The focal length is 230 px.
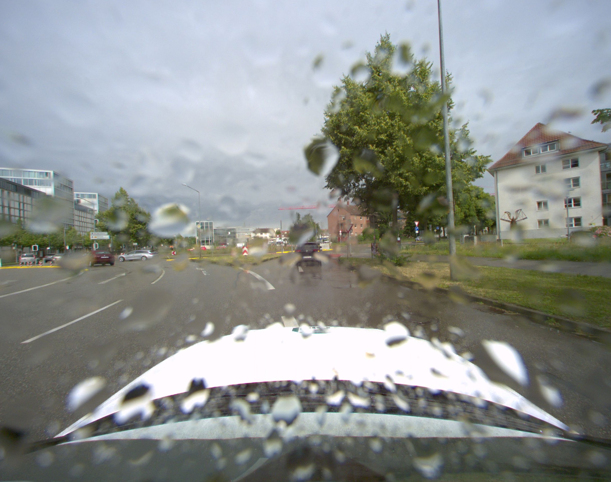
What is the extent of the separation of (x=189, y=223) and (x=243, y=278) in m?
18.2

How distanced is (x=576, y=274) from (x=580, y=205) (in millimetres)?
38275

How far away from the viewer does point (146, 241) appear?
62.0 meters

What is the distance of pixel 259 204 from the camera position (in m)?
21.0

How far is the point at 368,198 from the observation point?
1545 centimetres

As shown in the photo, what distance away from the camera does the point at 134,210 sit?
5038cm

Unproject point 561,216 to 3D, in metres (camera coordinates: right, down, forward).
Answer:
(36.30, -3.44, 32.40)

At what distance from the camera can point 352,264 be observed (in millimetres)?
13492

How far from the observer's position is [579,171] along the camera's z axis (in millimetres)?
31006

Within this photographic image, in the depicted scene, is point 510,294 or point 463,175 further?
point 463,175

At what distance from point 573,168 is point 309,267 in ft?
138

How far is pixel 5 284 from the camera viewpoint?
77.6 feet

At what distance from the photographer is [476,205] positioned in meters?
70.6

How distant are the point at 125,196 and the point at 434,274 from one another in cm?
6262

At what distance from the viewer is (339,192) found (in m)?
14.1

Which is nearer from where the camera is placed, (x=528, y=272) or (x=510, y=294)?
(x=510, y=294)

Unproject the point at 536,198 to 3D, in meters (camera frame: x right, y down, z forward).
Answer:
(34.51, -6.27, 34.12)

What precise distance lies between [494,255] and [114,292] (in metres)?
18.6

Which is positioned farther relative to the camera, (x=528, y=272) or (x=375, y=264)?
(x=375, y=264)

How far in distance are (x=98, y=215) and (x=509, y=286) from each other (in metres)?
64.9

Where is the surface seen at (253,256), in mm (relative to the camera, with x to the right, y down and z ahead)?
(-5851, 1706, 26115)

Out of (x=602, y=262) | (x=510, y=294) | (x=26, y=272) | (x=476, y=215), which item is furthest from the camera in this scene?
(x=476, y=215)

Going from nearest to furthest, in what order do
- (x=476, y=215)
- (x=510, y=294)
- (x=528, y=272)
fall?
(x=510, y=294) → (x=528, y=272) → (x=476, y=215)
